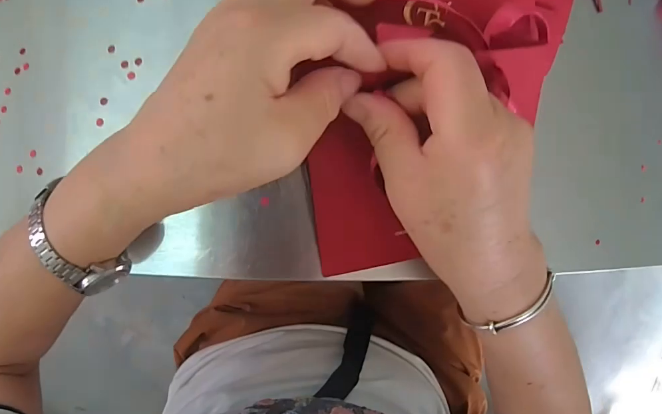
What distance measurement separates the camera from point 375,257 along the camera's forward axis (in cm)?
25.7

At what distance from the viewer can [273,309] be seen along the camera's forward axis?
0.39 metres

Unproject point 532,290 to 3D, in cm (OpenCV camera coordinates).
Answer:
(10.5, 4.2, 19.0)

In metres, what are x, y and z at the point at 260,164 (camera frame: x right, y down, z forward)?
(-0.026, -0.016, 0.149)

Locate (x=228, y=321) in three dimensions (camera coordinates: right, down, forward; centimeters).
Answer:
(-10.2, 11.4, 38.6)

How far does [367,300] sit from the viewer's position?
476 millimetres

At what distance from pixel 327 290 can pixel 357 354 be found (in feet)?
0.29

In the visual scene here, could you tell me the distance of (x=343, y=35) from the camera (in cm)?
15.2

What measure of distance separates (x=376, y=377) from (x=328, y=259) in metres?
0.16

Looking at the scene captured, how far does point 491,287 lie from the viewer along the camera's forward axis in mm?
181

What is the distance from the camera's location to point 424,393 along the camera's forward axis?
1.199 feet

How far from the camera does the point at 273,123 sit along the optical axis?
0.477 feet

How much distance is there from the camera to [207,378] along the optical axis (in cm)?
35.3

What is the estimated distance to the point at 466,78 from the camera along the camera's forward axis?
5.88 inches
